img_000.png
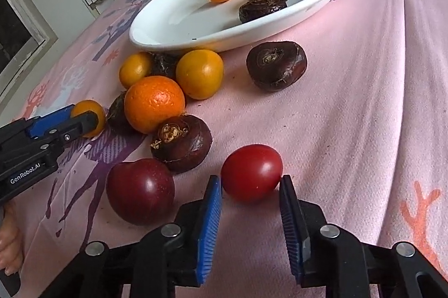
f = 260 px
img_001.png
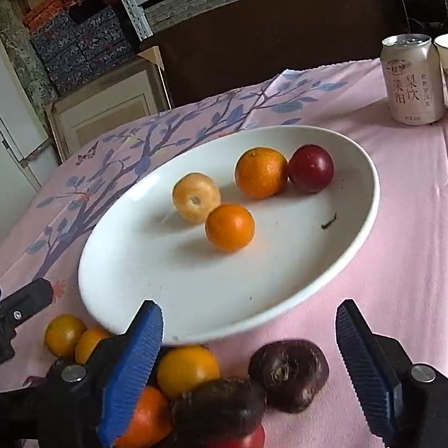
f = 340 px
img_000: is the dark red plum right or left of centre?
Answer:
left
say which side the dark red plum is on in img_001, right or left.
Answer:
right
